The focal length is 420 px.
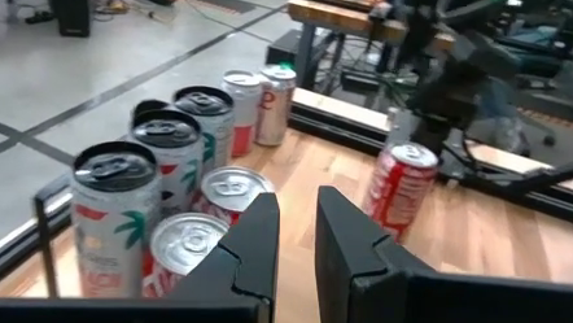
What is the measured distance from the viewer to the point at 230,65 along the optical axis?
3.164 meters

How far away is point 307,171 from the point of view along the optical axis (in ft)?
2.171

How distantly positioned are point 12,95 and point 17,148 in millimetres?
582

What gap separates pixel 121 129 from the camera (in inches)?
85.25

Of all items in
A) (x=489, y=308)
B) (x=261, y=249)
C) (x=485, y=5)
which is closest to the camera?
(x=489, y=308)

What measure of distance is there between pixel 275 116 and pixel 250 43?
123.57 inches

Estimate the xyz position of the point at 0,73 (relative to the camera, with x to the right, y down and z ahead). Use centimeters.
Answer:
(-179.7, -55.2, 242.5)

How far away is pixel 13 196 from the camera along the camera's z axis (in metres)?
1.597

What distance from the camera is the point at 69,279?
40.6cm

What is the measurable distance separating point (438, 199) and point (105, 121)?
6.489 feet

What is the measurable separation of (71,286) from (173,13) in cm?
404.0

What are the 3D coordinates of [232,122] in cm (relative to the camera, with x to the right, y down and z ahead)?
(-4.8, -3.4, 36.5)

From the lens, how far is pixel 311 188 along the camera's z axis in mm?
627

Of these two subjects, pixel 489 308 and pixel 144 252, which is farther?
pixel 144 252

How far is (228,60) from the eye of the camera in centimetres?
323.3

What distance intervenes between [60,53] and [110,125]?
110.4cm

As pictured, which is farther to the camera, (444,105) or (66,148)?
(66,148)

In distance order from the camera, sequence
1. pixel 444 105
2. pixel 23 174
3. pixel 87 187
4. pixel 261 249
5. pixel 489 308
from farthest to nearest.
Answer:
pixel 23 174 → pixel 444 105 → pixel 87 187 → pixel 261 249 → pixel 489 308

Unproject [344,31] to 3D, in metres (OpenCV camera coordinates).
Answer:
(0.225, -0.516, 1.676)

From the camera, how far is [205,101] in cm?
35.6

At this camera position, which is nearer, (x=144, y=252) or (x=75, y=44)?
(x=144, y=252)

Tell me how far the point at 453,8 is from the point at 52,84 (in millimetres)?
2579

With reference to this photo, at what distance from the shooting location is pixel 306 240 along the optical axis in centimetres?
53.6
